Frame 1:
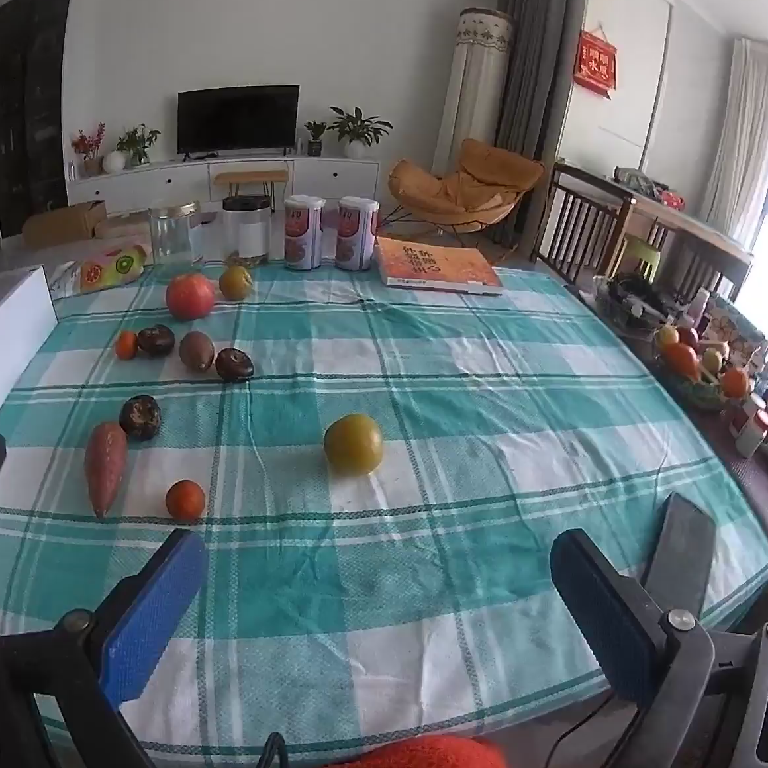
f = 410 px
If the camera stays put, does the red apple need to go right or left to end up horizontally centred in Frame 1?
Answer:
right
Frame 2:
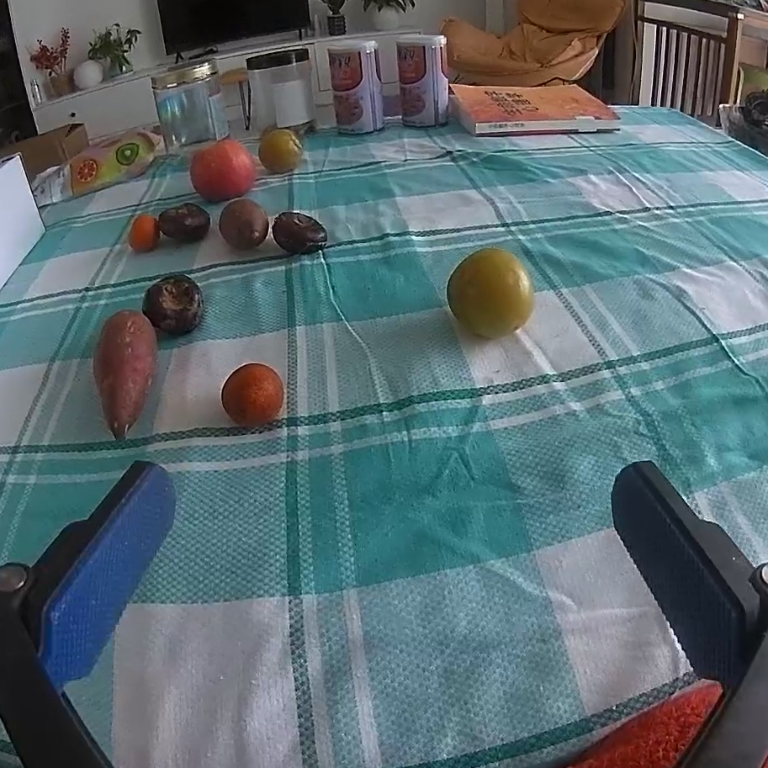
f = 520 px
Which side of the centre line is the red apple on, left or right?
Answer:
left
